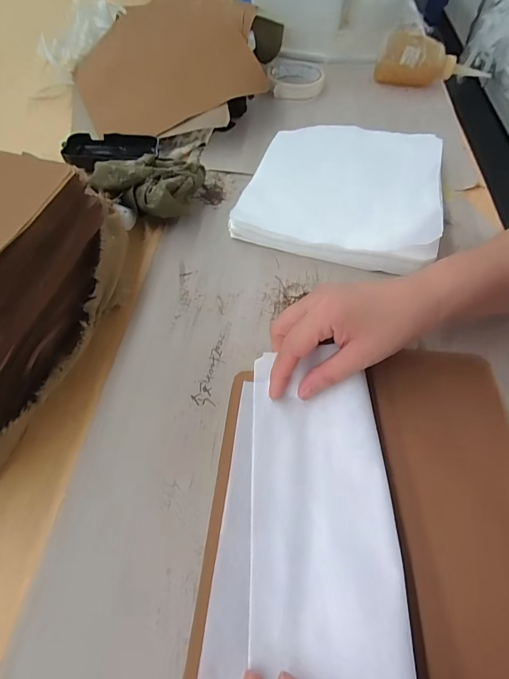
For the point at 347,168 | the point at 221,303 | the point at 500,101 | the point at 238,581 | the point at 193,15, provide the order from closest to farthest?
the point at 238,581 < the point at 221,303 < the point at 347,168 < the point at 193,15 < the point at 500,101

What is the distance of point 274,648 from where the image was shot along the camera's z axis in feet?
0.686

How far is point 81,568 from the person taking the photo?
0.787ft

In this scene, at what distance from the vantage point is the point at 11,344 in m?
0.254

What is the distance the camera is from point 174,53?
593 millimetres

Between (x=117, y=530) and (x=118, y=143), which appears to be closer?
(x=117, y=530)

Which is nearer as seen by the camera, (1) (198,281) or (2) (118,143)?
(1) (198,281)

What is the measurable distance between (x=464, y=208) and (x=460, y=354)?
209 millimetres

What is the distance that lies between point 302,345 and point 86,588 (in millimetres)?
209

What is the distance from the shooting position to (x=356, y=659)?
0.650ft

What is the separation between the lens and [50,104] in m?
0.542

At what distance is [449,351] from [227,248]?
24.1cm

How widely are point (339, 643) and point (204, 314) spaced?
0.253 metres

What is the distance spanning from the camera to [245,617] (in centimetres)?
22.3

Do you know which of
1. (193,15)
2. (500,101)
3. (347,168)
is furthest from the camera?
(500,101)

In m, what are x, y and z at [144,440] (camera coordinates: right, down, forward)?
(-0.081, 0.074, 0.275)

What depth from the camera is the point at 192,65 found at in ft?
1.994

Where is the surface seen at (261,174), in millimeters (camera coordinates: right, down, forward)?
(9, -195, 427)

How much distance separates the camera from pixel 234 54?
57.7 centimetres

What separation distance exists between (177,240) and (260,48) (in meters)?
0.452

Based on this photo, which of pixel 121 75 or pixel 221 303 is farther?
pixel 121 75

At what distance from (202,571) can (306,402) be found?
5.15 inches

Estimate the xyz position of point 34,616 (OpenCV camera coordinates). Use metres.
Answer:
(-0.131, 0.166, 0.226)
